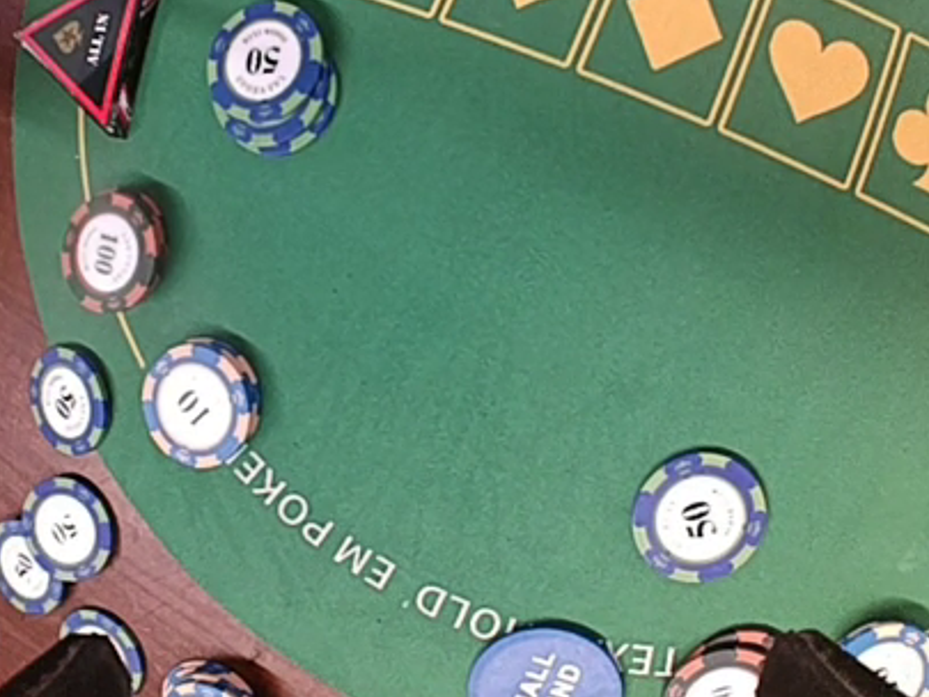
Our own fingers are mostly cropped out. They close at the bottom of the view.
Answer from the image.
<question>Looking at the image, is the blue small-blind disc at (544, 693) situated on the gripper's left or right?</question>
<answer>Right.</answer>
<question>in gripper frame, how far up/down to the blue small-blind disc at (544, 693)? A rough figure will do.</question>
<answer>Down by 5 inches.</answer>
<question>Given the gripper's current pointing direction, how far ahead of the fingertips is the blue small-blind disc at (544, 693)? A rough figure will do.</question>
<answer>About 3 inches.</answer>
